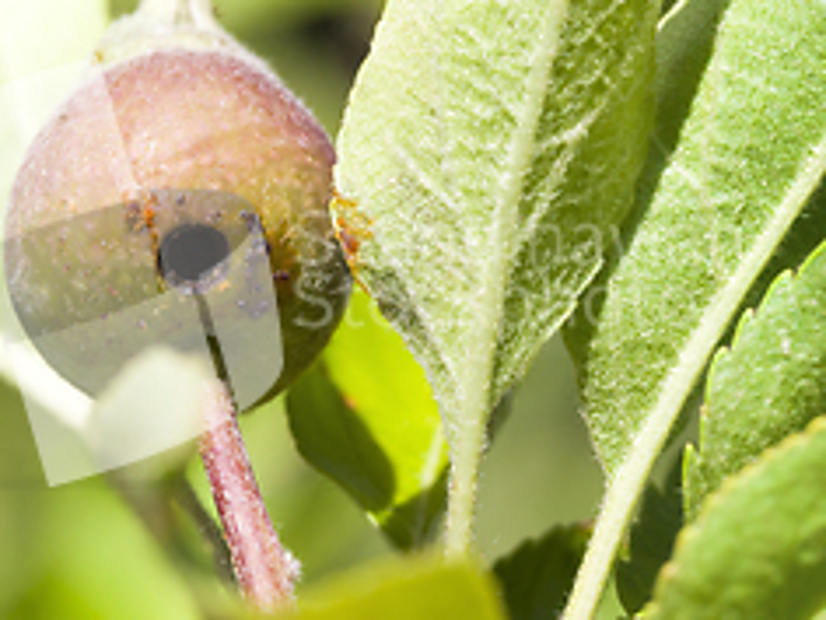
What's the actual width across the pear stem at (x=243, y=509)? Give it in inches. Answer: 0.1 inches
